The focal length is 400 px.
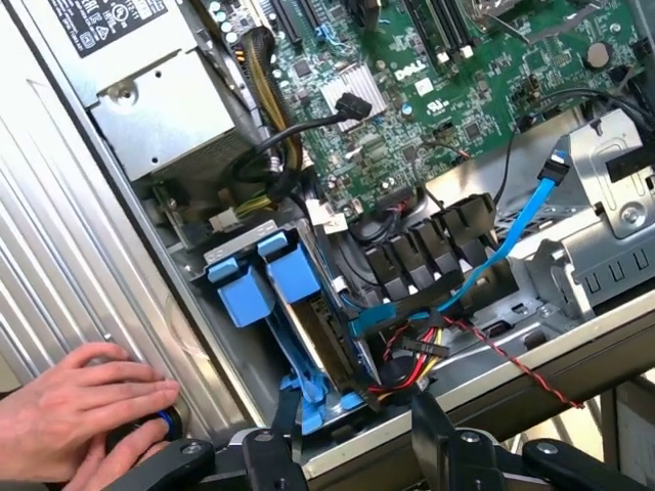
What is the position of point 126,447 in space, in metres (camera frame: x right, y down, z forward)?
(-0.171, 0.168, 0.339)

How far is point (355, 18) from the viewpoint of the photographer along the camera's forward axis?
0.32m

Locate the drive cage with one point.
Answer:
[239,236]

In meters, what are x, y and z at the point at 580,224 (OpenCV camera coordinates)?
(0.185, -0.019, 0.290)

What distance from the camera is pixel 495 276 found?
293mm

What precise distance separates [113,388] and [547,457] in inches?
14.18

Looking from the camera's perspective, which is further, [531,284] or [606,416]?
[606,416]

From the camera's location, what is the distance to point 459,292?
26.8 cm

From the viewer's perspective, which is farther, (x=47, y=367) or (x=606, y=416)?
(x=47, y=367)

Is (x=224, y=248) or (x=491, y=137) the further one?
(x=491, y=137)

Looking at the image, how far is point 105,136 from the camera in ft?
0.70

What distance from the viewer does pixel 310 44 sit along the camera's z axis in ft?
1.14

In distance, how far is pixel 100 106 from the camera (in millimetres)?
208

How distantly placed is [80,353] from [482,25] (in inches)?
18.10

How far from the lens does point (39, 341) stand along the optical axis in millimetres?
402

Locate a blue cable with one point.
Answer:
[513, 236]

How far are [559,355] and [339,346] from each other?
12.7 cm

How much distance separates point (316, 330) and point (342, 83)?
0.22 metres

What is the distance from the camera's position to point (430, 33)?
0.33m

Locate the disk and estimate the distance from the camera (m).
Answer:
(296,273), 0.232 m
